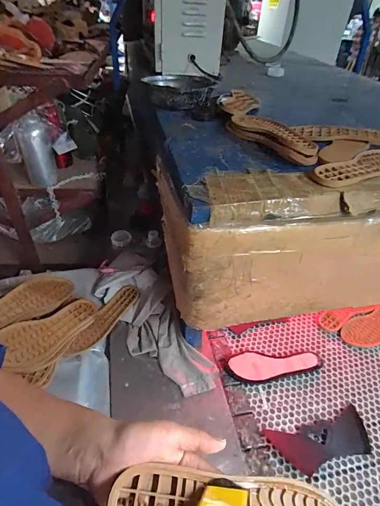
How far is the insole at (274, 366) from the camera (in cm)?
74.2
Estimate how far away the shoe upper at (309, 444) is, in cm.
62.9
